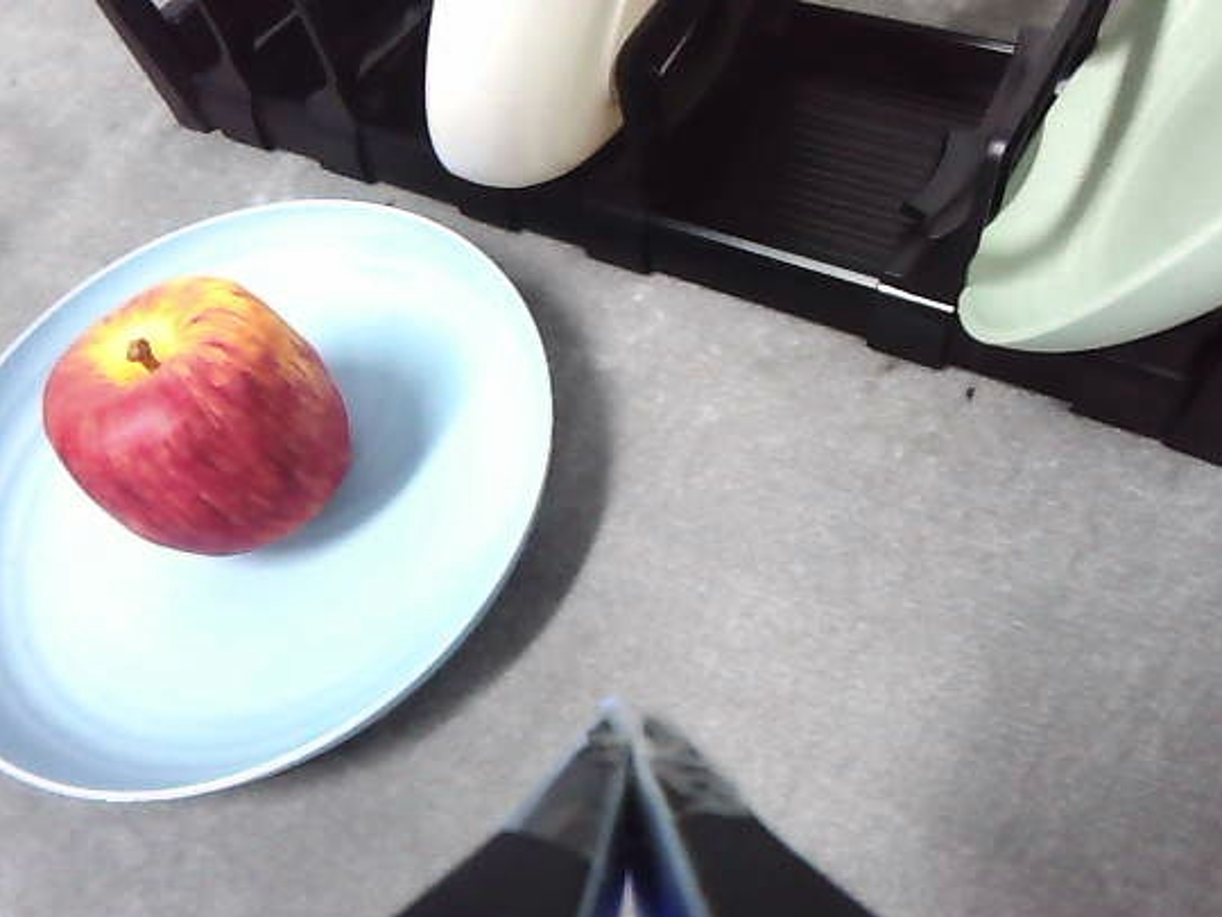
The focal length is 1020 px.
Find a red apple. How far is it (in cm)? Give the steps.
Location: (198, 413)
Edges: (110, 512), (292, 329)
Size in the image = sqrt((292 - 110)^2 + (512 - 329)^2) = 258 px
True size ≈ 6.7 cm
Depth = focal length * true size / size in the image = 1020 * 6.7 / 258 = 26.5 cm
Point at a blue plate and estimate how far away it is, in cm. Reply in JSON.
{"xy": [435, 433], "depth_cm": 31.8}
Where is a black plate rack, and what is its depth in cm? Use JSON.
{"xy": [840, 184], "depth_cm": 33.5}
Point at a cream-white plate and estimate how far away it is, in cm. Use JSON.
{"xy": [526, 78], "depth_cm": 23.9}
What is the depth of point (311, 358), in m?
0.286
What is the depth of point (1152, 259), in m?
0.182
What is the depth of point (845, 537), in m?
0.280
